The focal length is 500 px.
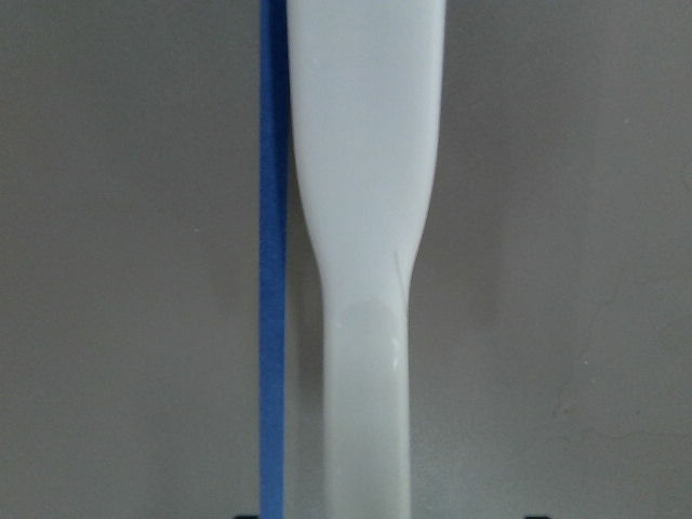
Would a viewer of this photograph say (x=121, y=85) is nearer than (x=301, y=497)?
Yes

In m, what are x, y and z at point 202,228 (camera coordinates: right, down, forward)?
(-0.053, -0.011, 0.185)

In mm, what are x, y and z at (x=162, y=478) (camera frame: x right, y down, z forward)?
(-77, 92, 209)

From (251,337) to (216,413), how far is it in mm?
36

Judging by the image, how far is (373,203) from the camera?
0.159 metres

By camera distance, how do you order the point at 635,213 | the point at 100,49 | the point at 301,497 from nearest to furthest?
1. the point at 100,49
2. the point at 635,213
3. the point at 301,497

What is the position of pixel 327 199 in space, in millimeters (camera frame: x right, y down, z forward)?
(-7, -19, 162)

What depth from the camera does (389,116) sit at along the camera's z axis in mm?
157

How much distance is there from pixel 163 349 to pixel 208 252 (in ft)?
0.143

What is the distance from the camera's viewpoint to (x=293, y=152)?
180mm

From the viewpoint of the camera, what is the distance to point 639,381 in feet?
0.686

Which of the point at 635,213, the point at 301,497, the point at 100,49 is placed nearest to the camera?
the point at 100,49

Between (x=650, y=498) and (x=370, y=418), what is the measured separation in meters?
0.149

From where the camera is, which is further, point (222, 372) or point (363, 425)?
point (222, 372)

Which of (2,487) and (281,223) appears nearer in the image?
(281,223)

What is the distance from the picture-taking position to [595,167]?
186mm

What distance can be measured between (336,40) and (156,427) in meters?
0.163

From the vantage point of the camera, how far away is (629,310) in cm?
20.1

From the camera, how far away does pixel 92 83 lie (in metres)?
0.171

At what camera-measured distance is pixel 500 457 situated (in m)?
0.215

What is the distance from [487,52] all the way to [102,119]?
0.136m

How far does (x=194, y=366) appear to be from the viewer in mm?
198
